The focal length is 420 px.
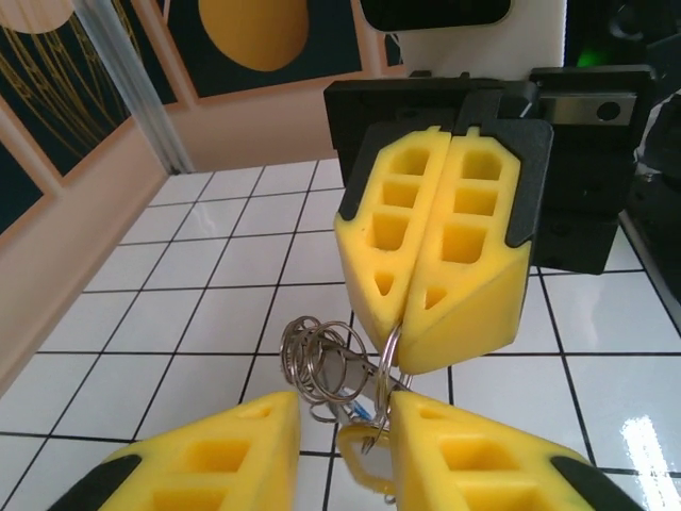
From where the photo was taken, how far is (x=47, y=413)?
44.6 centimetres

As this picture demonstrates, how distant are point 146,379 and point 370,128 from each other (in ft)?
1.395

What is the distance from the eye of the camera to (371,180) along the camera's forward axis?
0.118 metres

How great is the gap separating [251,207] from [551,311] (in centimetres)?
44.7

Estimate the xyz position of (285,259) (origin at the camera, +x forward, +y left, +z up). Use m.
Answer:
(0.551, 0.069, -0.002)

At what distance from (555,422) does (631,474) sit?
0.056 m

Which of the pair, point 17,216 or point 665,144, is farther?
point 17,216

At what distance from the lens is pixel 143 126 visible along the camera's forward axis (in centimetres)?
78.7

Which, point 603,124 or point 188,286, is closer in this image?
point 603,124

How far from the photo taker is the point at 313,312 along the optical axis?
474 millimetres

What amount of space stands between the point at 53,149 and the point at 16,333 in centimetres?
26.5

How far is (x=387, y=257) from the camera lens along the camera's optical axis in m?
0.105

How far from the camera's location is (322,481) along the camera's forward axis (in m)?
0.339

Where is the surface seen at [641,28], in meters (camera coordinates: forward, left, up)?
(0.198, -0.144, 0.109)

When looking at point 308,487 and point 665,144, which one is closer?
point 308,487

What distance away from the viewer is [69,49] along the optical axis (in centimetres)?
64.3

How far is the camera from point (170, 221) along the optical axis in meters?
0.678
